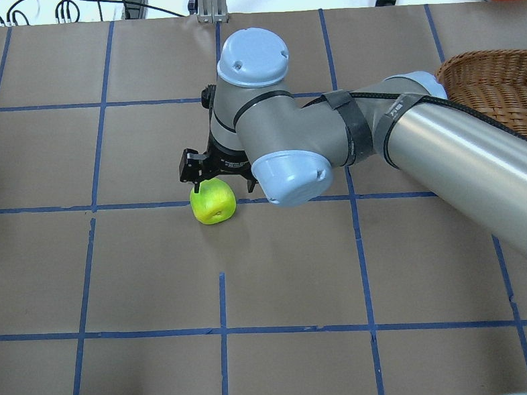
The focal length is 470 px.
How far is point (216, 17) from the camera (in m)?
1.046
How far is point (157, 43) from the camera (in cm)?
105.2
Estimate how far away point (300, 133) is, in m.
0.486
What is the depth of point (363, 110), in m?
0.493
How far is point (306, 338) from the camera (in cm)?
77.3
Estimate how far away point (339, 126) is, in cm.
49.0
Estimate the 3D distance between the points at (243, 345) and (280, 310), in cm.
8.6
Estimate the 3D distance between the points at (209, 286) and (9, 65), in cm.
68.1
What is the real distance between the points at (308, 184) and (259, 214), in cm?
39.0
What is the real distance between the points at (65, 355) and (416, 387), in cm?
56.9
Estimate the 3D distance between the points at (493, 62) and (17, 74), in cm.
99.1
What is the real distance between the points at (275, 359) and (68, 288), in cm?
38.0
